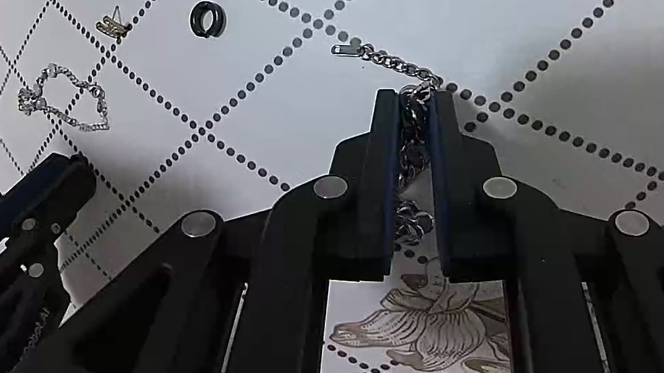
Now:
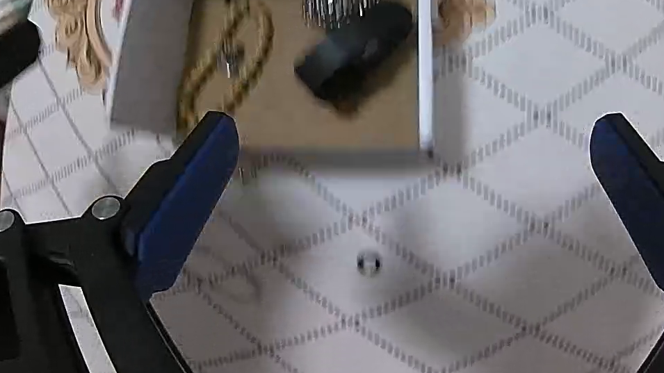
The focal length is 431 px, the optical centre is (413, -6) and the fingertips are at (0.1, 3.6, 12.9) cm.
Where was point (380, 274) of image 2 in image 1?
[224, 28]
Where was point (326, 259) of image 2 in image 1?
[157, 28]
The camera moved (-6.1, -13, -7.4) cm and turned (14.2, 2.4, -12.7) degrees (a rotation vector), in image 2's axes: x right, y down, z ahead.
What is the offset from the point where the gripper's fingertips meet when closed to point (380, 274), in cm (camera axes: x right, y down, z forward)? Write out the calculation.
Same point in image 1: (224, 28)
Lens distortion: noticeable, but triangulation still works here
With the camera's turn undone = (224, 28) rotated by (-14.2, -2.4, 12.7) degrees = (179, 93)
Shift in x = 179 − 380 = -201 px
Pixels from centre = 179 − 413 = -234 px
Depth = (focal length × move right − pixels from centre × move ahead) ÷ shift = (431 × (-6.1) − (-234) × (-7.4)) ÷ (-201) = (-2629.1 − 1731.6) ÷ (-201) = -4360.7 ÷ (-201) = 21.7 cm
Right of the camera ≈ -1.9 cm
Down from the camera ≈ 16.7 cm
Offset = (right, down, depth) − fingertips = (-1.9, 16.7, 21.7) − (0.1, 3.6, 12.9) = (-2.0, 13.1, 8.8) cm
Between the fingers? no
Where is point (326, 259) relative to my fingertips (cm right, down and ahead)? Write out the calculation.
Same point in image 1: (157, 28)
Lens distortion: noticeable, but triangulation still works here
With the camera's turn undone = (157, 28) rotated by (-14.2, -2.4, 12.7) degrees = (109, 77)
Shift in x = 109 − 326 = -217 px
Pixels from centre = 109 − 413 = -304 px
Depth = (focal length × move right − pixels from centre × move ahead) ÷ shift = (431 × (-6.1) − (-304) × (-7.4)) ÷ (-217) = (-2629.1 − 2249.6) ÷ (-217) = -4878.7 ÷ (-217) = 22.5 cm
Right of the camera ≈ -5.4 cm
Down from the camera ≈ 16.3 cm
Offset = (right, down, depth) − fingertips = (-5.4, 16.3, 22.5) − (0.1, 3.6, 12.9) = (-5.5, 12.7, 9.6) cm
Between the fingers? no
